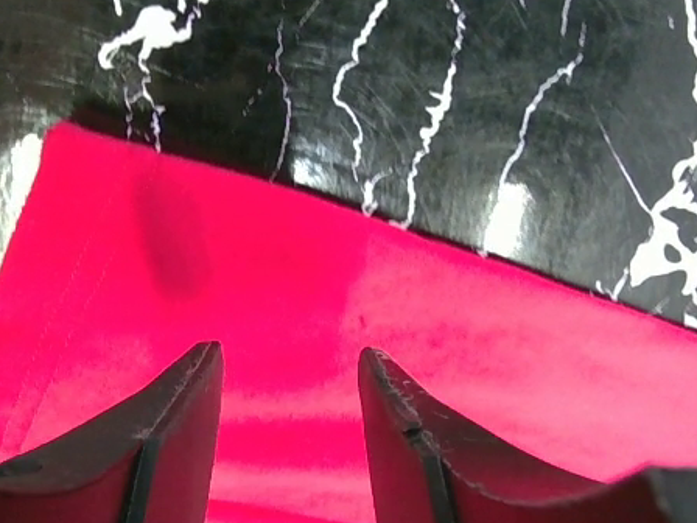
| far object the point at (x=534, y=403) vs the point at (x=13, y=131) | point at (x=534, y=403) |
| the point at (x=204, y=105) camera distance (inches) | 5.8 |
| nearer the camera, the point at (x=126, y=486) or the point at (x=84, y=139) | point at (x=126, y=486) |
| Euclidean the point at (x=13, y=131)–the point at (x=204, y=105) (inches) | 1.8 |
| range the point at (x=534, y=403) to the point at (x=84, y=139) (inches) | 6.2 |
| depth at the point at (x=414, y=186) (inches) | 6.7 |
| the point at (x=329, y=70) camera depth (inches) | 6.0 |
